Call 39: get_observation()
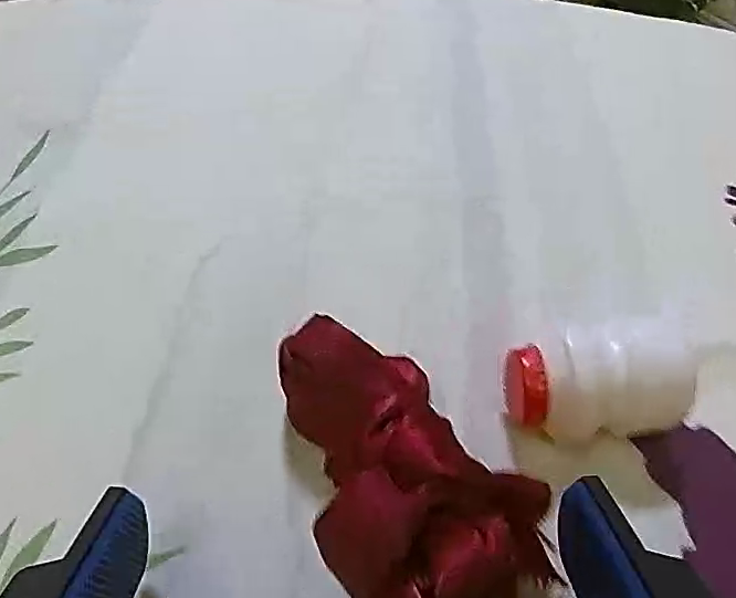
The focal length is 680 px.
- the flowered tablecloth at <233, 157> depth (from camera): 19.7 cm
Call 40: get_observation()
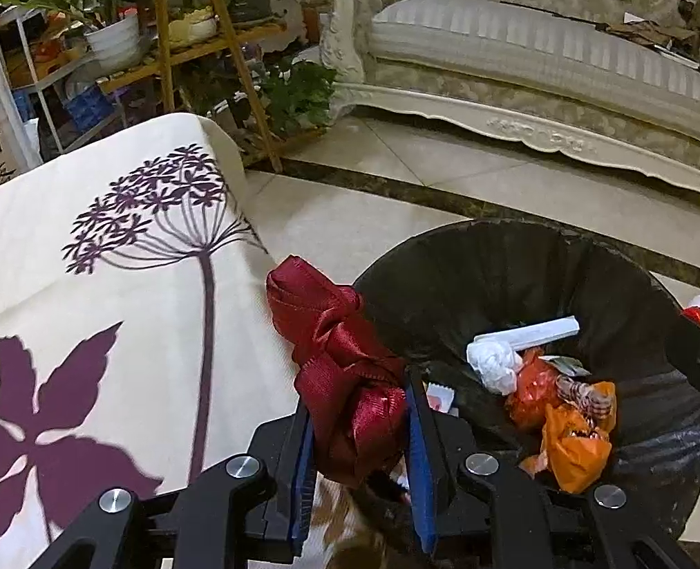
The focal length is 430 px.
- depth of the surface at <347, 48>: 130.9 cm
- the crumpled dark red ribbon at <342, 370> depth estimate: 10.2 cm
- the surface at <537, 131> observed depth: 124.9 cm
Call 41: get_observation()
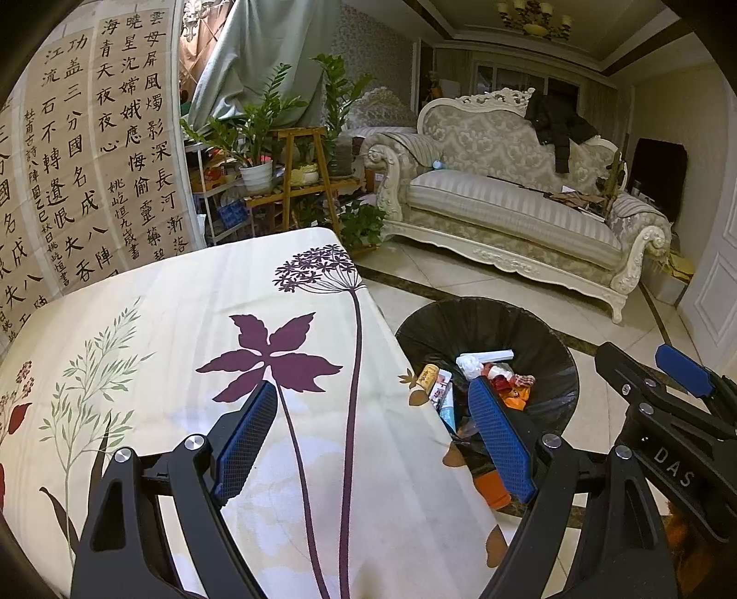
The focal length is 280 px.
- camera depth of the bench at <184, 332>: 26.4 cm
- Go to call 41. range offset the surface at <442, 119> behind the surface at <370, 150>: 24.7 cm
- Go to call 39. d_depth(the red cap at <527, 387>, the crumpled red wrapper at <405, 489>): 2.5 cm
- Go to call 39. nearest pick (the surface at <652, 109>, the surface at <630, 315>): the surface at <630, 315>
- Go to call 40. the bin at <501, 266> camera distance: 33.8 cm
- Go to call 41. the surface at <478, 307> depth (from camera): 44.7 cm
